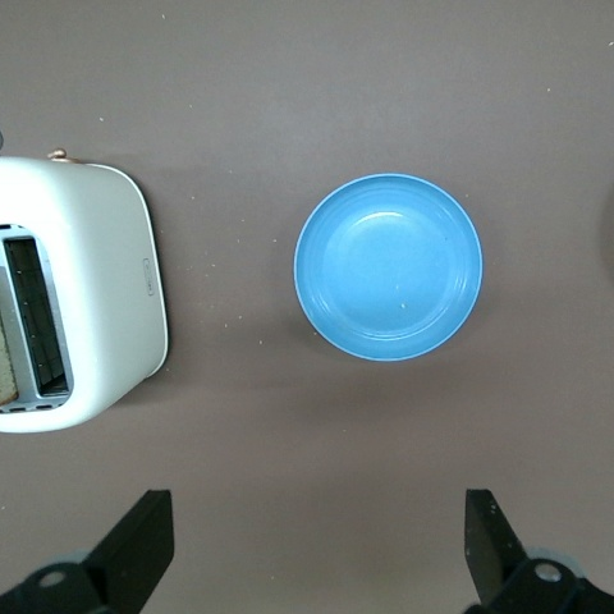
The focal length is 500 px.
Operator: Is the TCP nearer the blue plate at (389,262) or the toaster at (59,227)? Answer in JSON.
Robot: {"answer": "toaster"}
